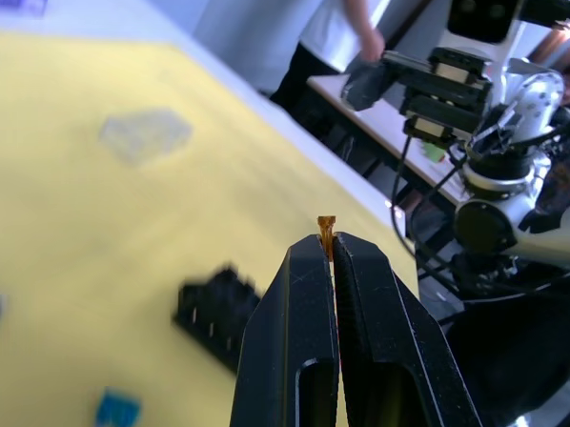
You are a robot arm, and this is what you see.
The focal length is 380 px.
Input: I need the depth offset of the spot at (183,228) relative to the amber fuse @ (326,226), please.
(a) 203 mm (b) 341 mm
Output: (a)
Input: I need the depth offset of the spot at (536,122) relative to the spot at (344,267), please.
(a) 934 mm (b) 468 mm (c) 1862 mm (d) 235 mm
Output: (d)
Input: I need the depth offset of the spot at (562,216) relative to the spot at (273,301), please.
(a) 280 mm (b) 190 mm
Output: (a)
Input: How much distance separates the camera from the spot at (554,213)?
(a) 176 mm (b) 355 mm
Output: (b)
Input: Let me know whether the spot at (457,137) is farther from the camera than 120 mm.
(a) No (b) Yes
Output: (b)
